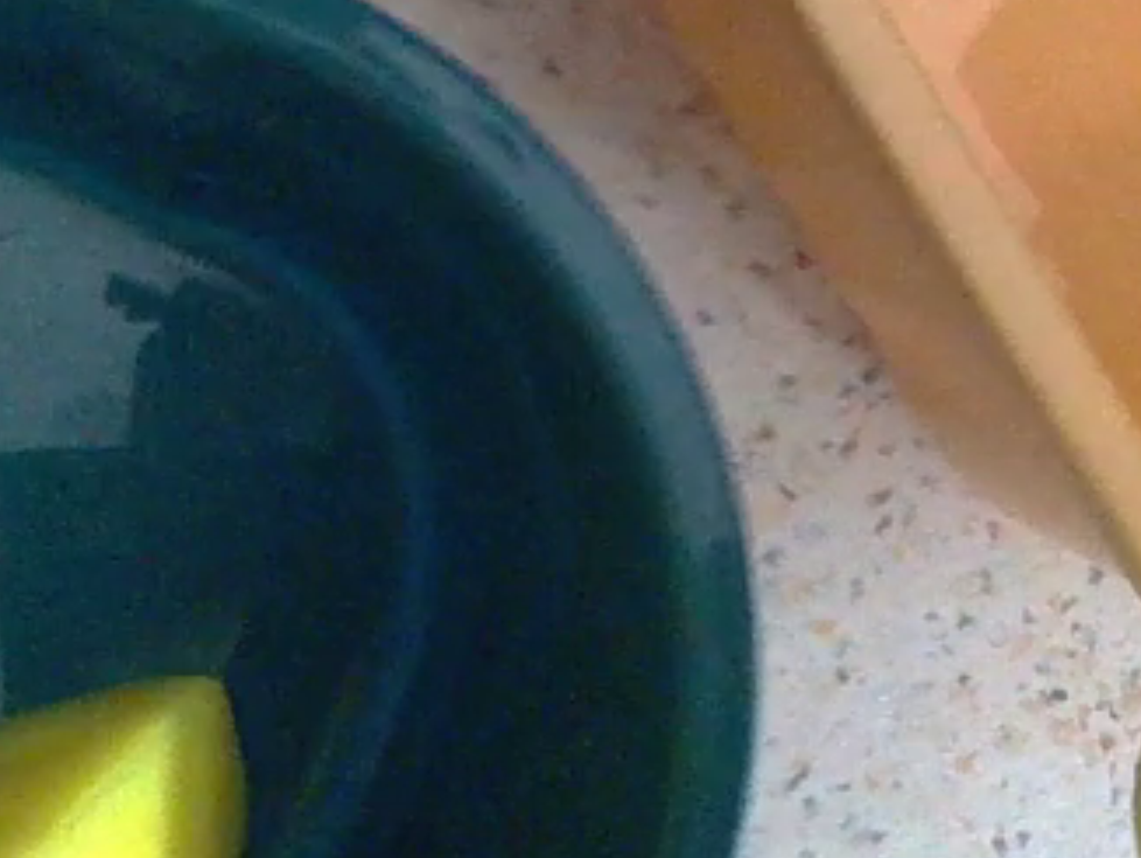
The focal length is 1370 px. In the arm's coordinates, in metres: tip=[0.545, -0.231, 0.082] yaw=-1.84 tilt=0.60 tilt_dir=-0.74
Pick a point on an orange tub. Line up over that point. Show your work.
Orange tub: at (1020, 117)
Spot straight below the gripper: (676, 744)
Error right in the picture ~ 0.061 m
Error up in the picture ~ 0.055 m
Picture right, in the arm's axes = (cos(yaw), sin(yaw)) = (cos(-1.84), sin(-1.84)) = (-0.266, -0.964)
Picture up, in the arm's axes = (-sin(yaw), cos(yaw)) = (0.964, -0.266)
Move = error right * picture right + error up * picture up = 0.061 * (-0.266, -0.964) + 0.055 * (0.964, -0.266) = (0.037, -0.073) m
Target = tip + move = (0.545, -0.231) + (0.037, -0.073) = (0.582, -0.304) m
Distance to move = sqrt(0.037**2 + (-0.073)**2) = 0.082 m
Lined up already (within 0.02 m)? 0.082 >= 0.02, so no
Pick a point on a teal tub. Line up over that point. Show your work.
Teal tub: at (600, 432)
Spot straight below the gripper: (676, 744)
Error right in the picture ~ -0.004 m
Error up in the picture ~ 0.022 m
Picture right, in the arm's axes = (cos(yaw), sin(yaw)) = (cos(-1.84), sin(-1.84)) = (-0.266, -0.964)
Picture up, in the arm's axes = (-sin(yaw), cos(yaw)) = (0.964, -0.266)
Move = error right * picture right + error up * picture up = -0.004 * (-0.266, -0.964) + 0.022 * (0.964, -0.266) = (0.022, -0.002) m
Target = tip + move = (0.545, -0.231) + (0.022, -0.002) = (0.567, -0.233) m
Distance to move = sqrt(0.022**2 + (-0.002)**2) = 0.022 m
Lined up already (within 0.02 m)? 0.022 >= 0.02, so no
